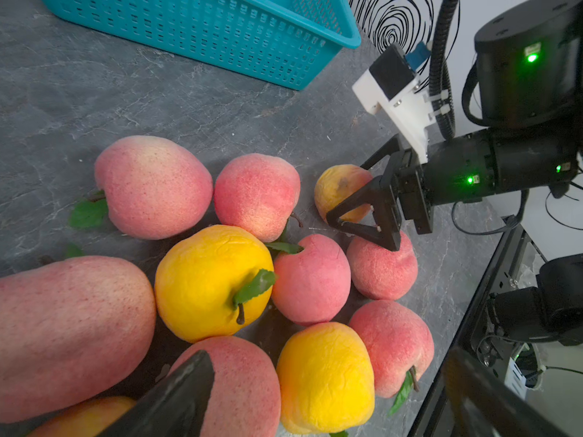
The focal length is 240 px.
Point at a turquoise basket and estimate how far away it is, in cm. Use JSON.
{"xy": [274, 41], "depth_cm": 29.3}
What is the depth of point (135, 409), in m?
0.06
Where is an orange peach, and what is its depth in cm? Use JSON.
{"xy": [257, 182], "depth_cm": 19.8}
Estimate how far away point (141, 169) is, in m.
0.16
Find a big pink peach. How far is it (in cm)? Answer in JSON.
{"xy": [313, 274], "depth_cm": 19.3}
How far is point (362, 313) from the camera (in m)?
0.23
